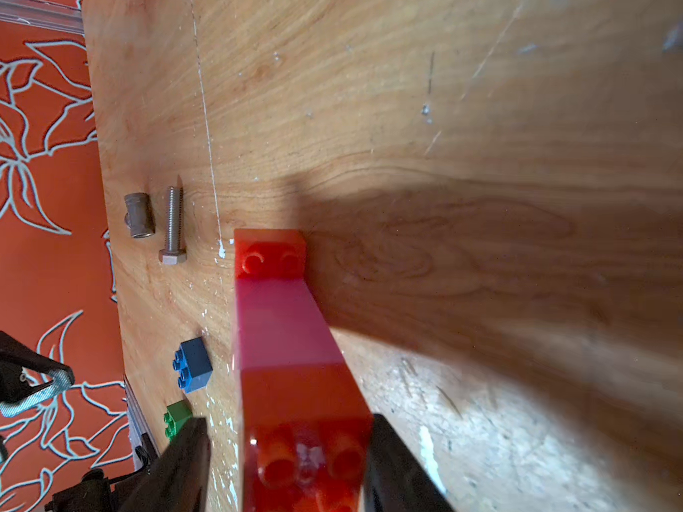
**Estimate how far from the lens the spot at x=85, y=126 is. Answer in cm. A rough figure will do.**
63 centimeters

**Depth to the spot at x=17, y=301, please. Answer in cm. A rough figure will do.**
58 centimeters

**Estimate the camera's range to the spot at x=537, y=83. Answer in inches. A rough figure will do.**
4 inches

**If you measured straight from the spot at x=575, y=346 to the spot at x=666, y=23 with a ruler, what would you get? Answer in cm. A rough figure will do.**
7 centimeters

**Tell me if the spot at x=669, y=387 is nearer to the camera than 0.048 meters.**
no

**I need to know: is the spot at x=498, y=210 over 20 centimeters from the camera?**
no

